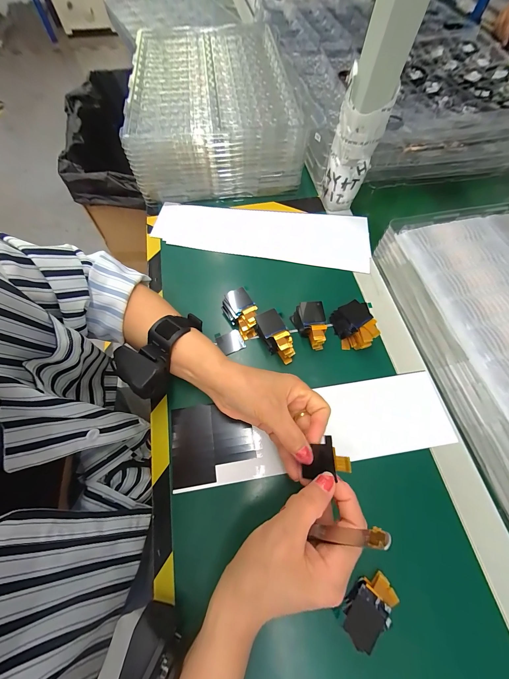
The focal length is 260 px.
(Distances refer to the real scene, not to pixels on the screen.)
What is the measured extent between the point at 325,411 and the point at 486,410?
174mm

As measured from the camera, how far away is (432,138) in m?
0.423

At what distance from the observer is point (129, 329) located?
0.287 m

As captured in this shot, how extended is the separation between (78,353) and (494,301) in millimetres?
465

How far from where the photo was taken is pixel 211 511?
10.05 inches

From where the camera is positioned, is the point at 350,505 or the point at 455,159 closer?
the point at 350,505

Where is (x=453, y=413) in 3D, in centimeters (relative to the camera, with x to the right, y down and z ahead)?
(23.2, 8.6, 29.7)

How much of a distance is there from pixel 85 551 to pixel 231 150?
50.2 cm

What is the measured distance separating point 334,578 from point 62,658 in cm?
20.1

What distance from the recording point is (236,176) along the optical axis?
16.32 inches

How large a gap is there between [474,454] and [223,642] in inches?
11.54

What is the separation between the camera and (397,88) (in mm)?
303

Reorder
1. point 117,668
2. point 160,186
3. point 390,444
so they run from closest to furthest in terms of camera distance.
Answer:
1. point 390,444
2. point 160,186
3. point 117,668

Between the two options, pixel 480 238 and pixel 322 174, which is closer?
pixel 480 238

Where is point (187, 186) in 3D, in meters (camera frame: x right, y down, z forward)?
(-0.110, -0.250, 0.417)

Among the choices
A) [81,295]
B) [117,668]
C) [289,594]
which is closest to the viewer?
[289,594]

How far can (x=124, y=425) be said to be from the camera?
0.975 feet

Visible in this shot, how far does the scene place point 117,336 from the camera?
0.293 metres

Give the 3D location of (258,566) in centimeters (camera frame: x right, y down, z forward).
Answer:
(0.3, 15.2, 17.1)

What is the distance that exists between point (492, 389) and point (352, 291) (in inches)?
7.86

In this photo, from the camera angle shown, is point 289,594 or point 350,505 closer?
point 289,594

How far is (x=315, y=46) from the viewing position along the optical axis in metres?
0.542

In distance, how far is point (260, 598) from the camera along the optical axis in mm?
167
